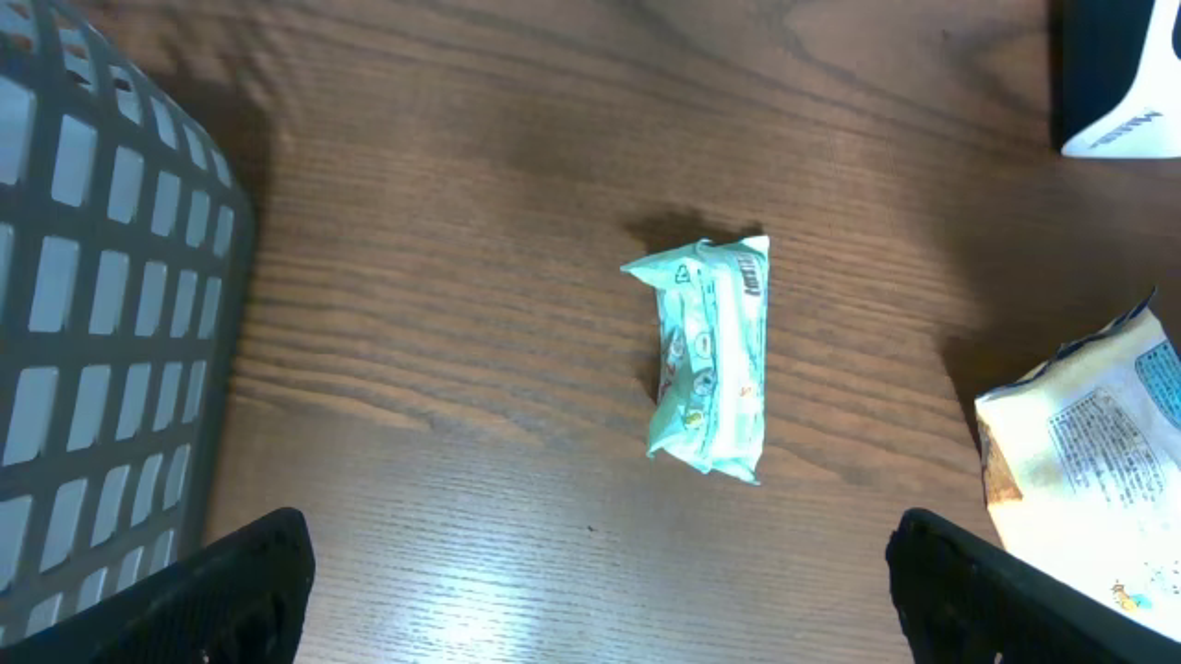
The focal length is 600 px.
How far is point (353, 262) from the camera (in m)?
0.31
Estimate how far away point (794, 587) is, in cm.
31.7
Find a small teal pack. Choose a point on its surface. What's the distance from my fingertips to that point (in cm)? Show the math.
Where the fingertips would meet: pixel (589, 545), depth: about 9.5 cm
Small teal pack: pixel (707, 277), depth: about 28.1 cm
Ahead = object depth - fingertip depth = 28.1 - 9.5 = 18.6 cm
Right of the fingertips: about 5.3 cm
Down from the fingertips: about -6.0 cm
Straight-line distance = sqrt(ahead^2 + right^2 + down^2) = sqrt(18.6^2 + 5.3^2 + (-6.0)^2) = 20.2 cm
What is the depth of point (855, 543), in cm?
32.1
